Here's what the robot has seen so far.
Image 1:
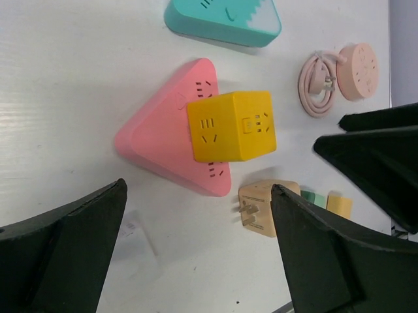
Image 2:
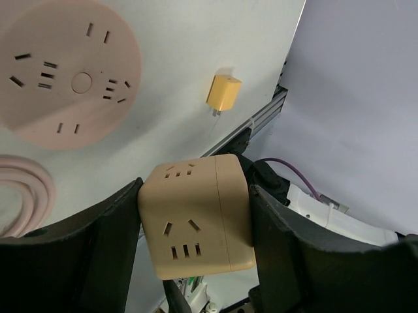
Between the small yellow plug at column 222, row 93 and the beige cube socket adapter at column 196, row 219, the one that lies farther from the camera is the small yellow plug.
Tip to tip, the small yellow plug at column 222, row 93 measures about 0.062 metres.
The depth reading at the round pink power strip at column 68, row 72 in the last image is 0.154 metres.
